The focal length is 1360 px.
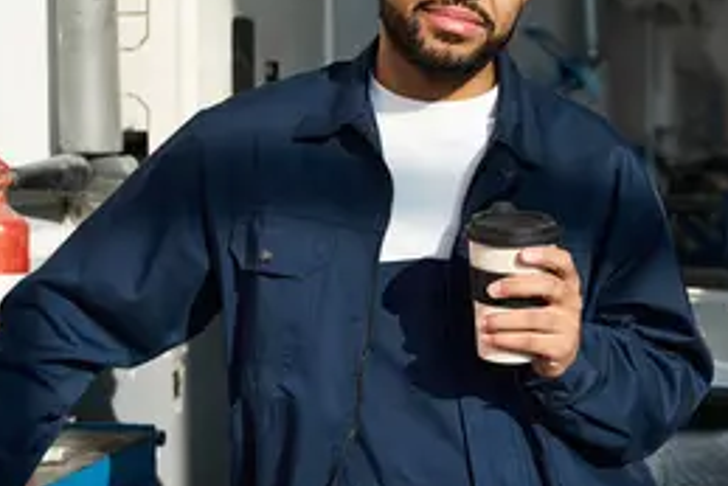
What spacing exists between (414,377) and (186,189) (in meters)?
0.35

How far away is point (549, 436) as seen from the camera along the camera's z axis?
1.48 metres

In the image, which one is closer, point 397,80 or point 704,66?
point 397,80

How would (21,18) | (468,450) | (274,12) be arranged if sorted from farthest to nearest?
(274,12)
(21,18)
(468,450)

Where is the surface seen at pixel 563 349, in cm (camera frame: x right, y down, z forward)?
(19, 10, 131)

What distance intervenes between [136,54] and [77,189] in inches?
12.3

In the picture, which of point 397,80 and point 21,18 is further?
point 21,18

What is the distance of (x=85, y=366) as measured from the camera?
1.59 metres

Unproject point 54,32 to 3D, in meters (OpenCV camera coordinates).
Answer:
(-0.58, -0.40, 2.63)

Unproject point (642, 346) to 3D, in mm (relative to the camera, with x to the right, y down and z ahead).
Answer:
(303, 114, 1472)

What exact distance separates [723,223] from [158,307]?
6146 millimetres

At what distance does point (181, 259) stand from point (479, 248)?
455 millimetres

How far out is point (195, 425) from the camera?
292 cm

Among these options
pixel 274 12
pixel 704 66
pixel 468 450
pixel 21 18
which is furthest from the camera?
pixel 704 66

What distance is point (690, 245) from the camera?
283 inches

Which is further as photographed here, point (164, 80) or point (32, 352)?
point (164, 80)

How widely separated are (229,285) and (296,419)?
187 millimetres

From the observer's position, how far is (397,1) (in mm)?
1542

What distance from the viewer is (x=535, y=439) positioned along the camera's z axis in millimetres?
1484

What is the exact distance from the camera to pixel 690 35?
12.1 metres

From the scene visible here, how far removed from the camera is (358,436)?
1.49 metres

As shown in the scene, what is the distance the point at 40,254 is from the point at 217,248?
3.44ft

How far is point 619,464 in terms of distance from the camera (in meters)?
1.52
